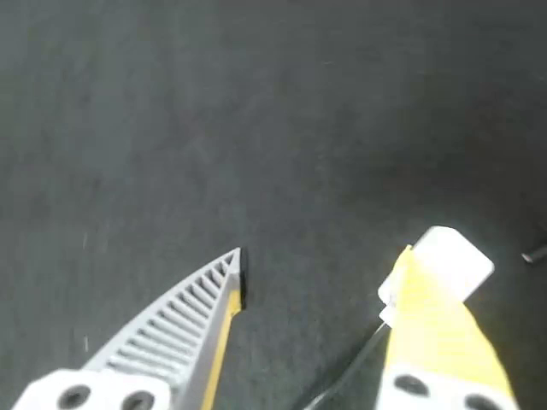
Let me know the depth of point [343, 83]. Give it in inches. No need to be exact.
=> 8 in
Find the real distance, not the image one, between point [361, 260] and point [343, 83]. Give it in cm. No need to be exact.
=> 10 cm
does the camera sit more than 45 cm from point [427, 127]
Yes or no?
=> no
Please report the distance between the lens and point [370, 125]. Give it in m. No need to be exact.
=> 0.21 m
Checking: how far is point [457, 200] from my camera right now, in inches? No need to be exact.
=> 8 in
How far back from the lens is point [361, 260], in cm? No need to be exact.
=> 21 cm
